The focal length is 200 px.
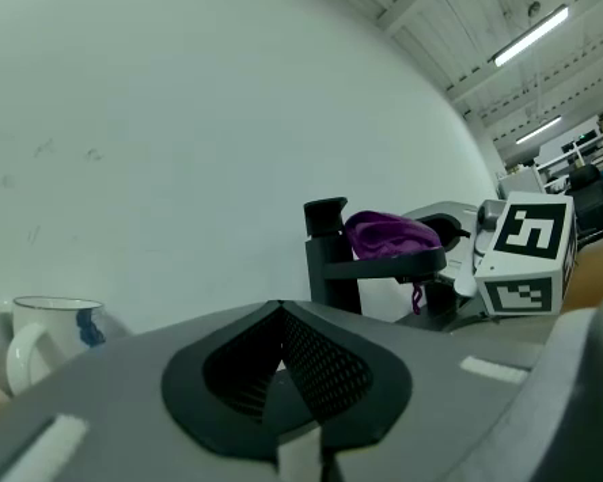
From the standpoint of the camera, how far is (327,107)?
1.307ft

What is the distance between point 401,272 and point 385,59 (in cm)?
120.2

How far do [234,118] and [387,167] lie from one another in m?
0.387

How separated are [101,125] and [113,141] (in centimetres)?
3.2

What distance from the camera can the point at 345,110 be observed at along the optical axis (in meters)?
0.435

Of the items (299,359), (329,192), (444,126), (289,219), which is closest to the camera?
(299,359)

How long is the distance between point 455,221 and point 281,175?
23.8 cm

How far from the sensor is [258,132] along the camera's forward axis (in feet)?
0.936

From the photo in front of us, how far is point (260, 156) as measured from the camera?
0.918ft

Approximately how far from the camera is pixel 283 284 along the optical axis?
269mm

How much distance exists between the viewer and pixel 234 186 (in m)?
0.251

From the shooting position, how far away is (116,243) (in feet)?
0.542

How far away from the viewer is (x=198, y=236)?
0.715 ft

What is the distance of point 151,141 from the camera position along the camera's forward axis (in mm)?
194

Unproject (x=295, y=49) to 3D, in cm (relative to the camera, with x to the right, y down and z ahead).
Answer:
(-0.5, -49.3, 39.1)

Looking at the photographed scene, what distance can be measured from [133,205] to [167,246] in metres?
0.060

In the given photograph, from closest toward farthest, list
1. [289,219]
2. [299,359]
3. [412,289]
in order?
[299,359] < [289,219] < [412,289]

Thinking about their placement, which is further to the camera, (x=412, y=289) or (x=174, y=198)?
(x=412, y=289)

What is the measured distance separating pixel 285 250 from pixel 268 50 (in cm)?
44.4

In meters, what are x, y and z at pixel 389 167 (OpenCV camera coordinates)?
(0.227, -0.180, 0.482)

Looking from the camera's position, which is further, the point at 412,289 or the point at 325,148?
the point at 412,289

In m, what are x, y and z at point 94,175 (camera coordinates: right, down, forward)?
(-0.228, -0.062, 0.153)

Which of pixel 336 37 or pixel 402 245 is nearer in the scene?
pixel 402 245
